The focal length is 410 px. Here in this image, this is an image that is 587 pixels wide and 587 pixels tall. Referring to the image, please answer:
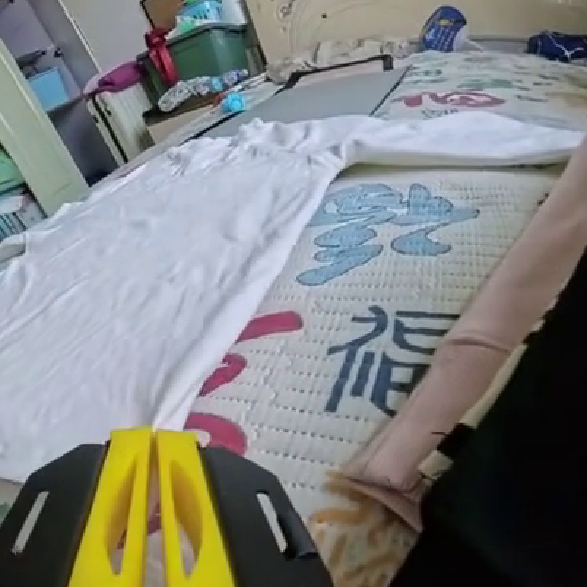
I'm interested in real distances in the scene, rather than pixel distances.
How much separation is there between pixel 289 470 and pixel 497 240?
0.249 metres

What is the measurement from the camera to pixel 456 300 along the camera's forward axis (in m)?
0.280

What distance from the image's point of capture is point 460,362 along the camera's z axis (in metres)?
0.192

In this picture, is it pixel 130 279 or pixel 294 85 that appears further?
pixel 294 85

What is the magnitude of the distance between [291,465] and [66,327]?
258 millimetres

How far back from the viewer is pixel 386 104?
0.827 m

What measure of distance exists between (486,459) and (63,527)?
0.419 ft

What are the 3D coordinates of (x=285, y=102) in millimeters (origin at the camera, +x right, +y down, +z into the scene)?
(6, -556, 1215)

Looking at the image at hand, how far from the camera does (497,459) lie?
12.5 centimetres

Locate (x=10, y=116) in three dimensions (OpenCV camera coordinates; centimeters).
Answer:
(-177.8, -140.1, 242.8)

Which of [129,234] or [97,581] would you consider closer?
[97,581]

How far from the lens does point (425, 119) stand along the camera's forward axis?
676mm

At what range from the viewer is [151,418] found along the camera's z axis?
0.218 metres

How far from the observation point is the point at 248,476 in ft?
0.301

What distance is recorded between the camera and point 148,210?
22.06 inches

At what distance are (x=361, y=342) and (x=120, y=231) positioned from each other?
1.263 feet

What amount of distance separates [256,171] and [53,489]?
0.506 metres

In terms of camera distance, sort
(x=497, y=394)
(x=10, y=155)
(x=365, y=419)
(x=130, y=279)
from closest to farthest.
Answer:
(x=497, y=394)
(x=365, y=419)
(x=130, y=279)
(x=10, y=155)

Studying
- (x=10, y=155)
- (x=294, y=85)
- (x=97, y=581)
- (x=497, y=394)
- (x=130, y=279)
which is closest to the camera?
(x=97, y=581)

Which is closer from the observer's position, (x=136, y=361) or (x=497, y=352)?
(x=497, y=352)

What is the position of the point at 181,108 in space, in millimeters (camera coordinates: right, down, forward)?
(-527, -1031, 2197)

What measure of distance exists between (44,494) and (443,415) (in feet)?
0.508

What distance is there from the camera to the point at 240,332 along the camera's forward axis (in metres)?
0.277
